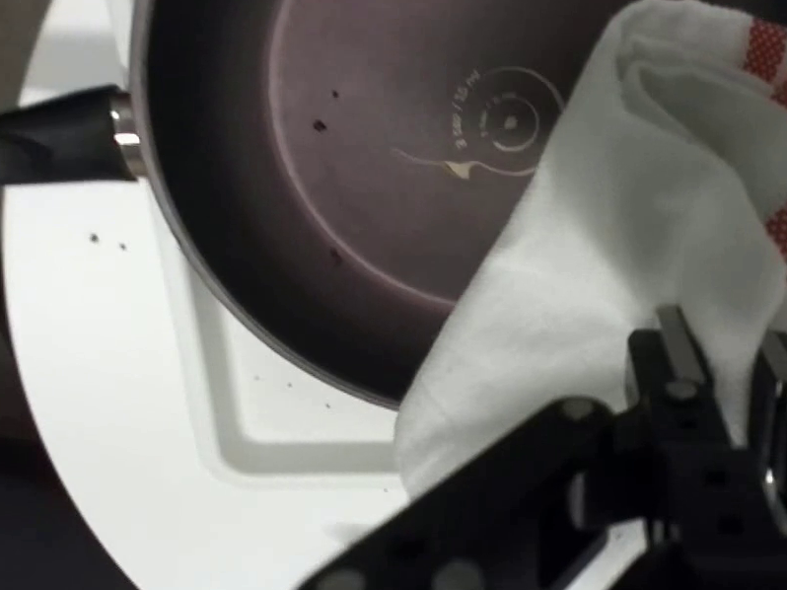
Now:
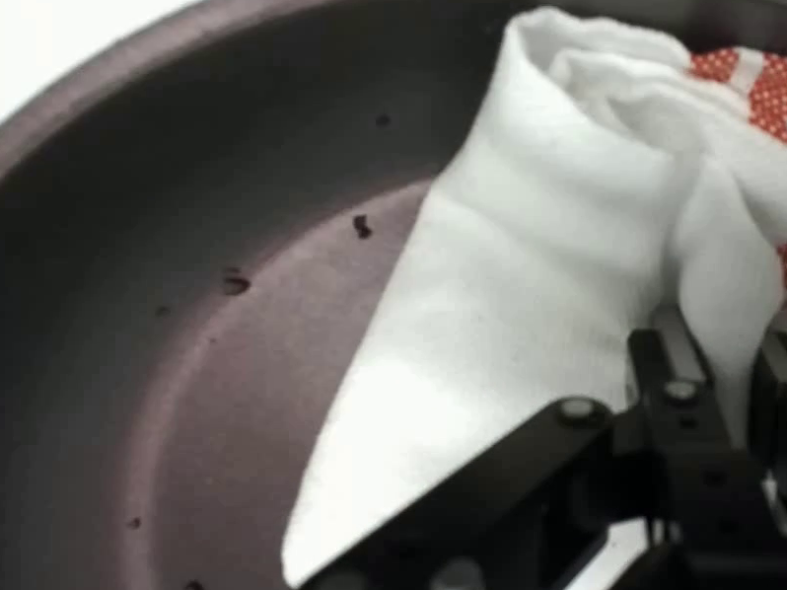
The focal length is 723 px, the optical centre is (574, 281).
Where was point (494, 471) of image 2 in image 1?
on the gripper
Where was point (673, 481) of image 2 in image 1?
on the gripper
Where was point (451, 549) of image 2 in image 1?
on the gripper
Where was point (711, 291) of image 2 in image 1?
moved
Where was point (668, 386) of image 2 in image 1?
on the gripper
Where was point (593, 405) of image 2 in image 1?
on the gripper
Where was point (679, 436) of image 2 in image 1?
on the gripper
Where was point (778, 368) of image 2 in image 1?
on the gripper
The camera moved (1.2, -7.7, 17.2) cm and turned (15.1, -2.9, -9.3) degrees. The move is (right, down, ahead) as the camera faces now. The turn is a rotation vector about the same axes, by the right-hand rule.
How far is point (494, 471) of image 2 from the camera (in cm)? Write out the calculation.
Same point in image 1: it moves with the camera, so can't triangulate
Estimated depth ≈ 10.5 cm
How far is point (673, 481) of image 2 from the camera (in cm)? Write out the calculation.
Same point in image 1: it moves with the camera, so can't triangulate
Estimated depth ≈ 9.8 cm
